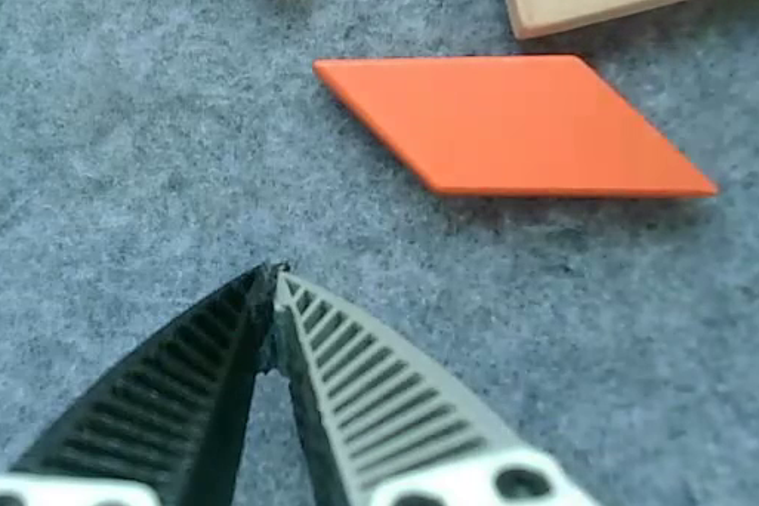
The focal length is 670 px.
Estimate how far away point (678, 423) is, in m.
0.12
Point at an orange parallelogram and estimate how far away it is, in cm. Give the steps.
Pixel: (512, 125)
Edges: (514, 196), (516, 57)
Apparent size = √((516 − 514)² + (196 − 57)²) = 139 px
True size ≈ 2.5 cm
Depth = focal length × true size ÷ apparent size = 670 × 2.5 ÷ 139 = 12.1 cm
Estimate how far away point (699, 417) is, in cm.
12.2
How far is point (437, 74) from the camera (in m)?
0.12
